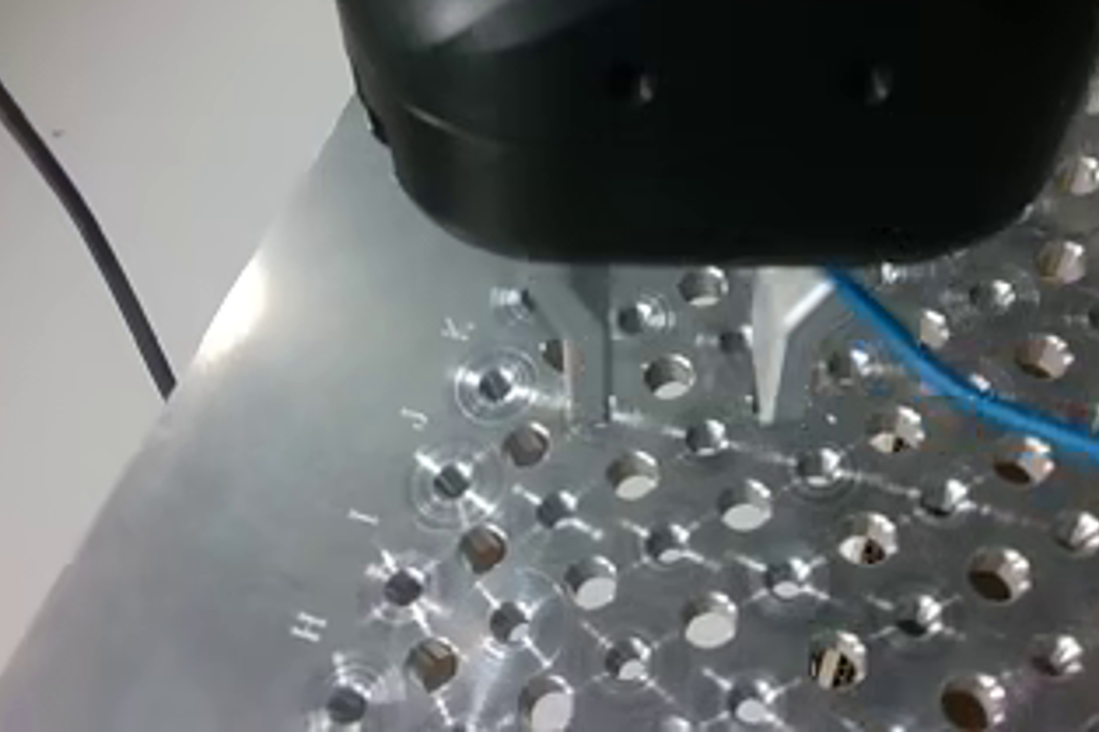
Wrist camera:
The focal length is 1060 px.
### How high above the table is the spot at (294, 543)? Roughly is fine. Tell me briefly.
Relative to the table, the height of the spot at (294, 543) is 0 centimeters.

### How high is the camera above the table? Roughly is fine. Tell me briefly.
The camera is 17 centimeters above the table.

